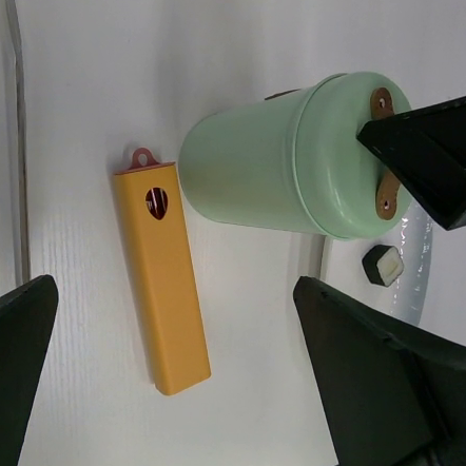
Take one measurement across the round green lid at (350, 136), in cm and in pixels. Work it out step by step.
True span ≈ 10.1 cm
Edges: (350, 74), (352, 237)
Apparent span = sqrt((352 - 350)^2 + (237 - 74)^2) = 163 px
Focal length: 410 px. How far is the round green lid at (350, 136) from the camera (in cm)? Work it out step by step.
Distance from the camera = focal length * true span / apparent span = 410 * 10.1 / 163 = 25.4 cm
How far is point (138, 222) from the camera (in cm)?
33.4
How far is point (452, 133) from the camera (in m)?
0.198
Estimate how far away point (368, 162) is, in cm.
25.3
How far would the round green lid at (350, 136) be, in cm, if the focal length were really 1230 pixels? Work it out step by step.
Distance from the camera = focal length * true span / apparent span = 1230 * 10.1 / 163 = 76.2 cm
